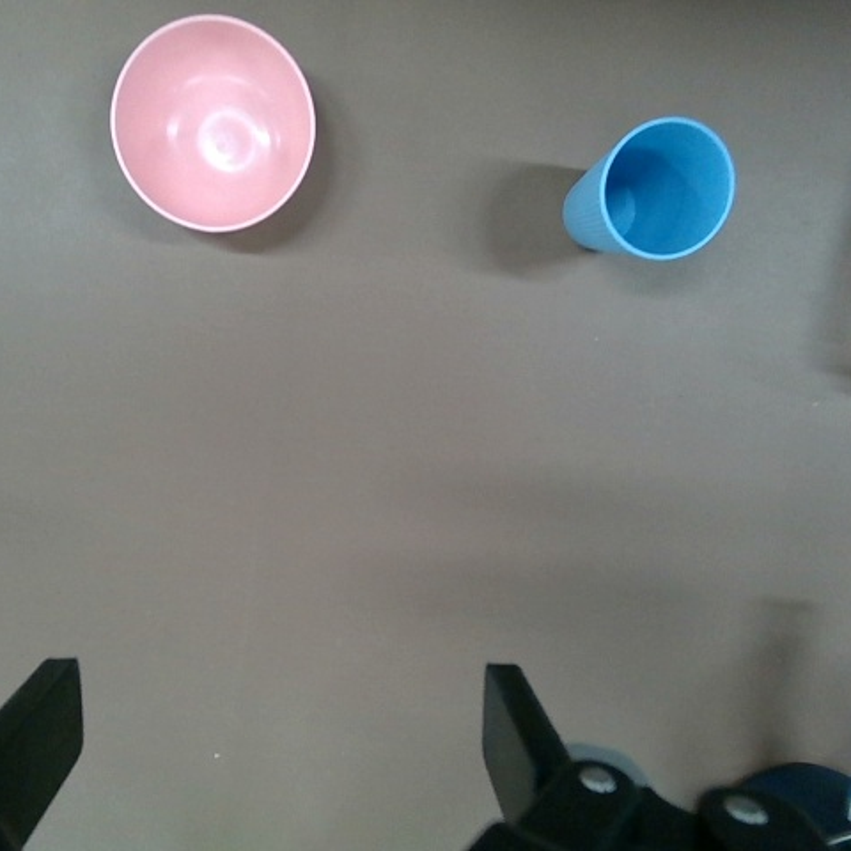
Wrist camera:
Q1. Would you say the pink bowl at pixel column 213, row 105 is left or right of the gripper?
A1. left

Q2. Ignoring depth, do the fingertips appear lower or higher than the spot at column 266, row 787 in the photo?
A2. higher

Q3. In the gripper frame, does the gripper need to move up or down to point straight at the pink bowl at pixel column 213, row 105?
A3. up

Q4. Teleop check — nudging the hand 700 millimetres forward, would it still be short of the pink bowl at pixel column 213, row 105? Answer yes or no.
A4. no

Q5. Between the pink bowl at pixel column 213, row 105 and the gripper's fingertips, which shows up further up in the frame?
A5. the pink bowl at pixel column 213, row 105

